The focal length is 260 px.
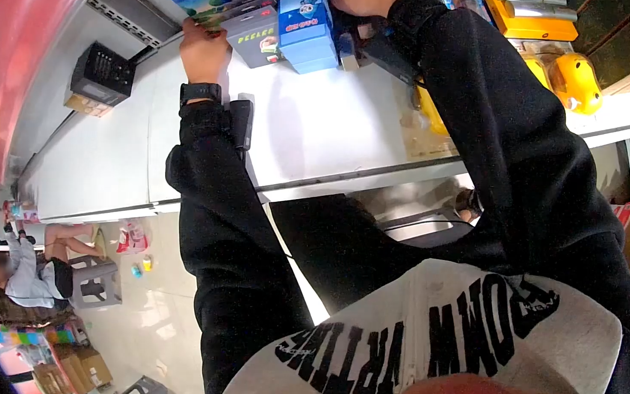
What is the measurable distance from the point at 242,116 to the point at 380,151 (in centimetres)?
19.4

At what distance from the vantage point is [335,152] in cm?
34.0

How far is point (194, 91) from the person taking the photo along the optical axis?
12.86 inches

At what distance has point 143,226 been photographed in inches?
52.08

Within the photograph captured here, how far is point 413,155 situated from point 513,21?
257mm

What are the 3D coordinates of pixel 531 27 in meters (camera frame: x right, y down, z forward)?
(0.311, -0.240, 0.223)

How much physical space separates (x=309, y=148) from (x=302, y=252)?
25.6 cm

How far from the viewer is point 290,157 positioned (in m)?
0.36

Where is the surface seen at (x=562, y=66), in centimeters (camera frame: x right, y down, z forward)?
(34.5, -17.3, 20.9)

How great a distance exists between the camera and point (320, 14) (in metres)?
0.25

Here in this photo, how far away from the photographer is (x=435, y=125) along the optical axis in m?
0.26

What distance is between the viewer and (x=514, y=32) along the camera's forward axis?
0.24 m

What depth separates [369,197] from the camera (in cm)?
107.2

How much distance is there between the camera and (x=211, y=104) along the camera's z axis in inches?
13.26

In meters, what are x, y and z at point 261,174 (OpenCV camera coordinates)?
(-0.076, -0.031, 0.365)

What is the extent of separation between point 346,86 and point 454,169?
0.19 meters
